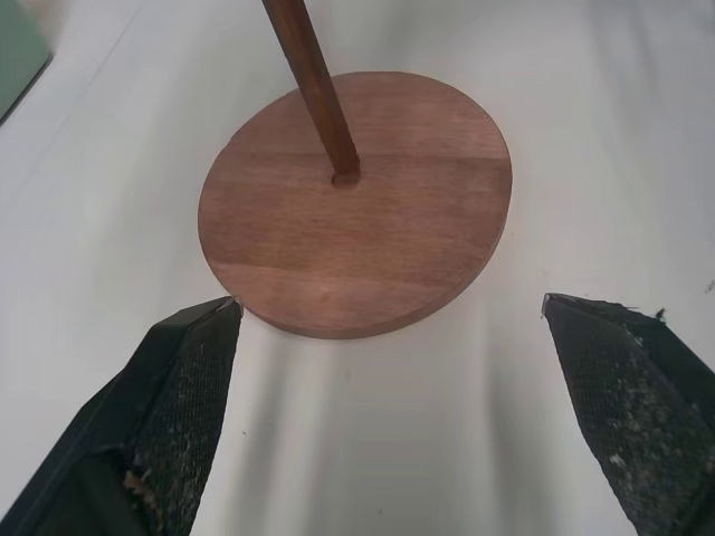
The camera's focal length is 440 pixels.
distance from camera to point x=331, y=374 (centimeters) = 17
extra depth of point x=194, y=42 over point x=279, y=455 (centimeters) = 14
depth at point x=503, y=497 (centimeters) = 14
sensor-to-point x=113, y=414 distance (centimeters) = 6
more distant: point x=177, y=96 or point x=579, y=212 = point x=177, y=96
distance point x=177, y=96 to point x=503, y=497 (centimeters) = 28
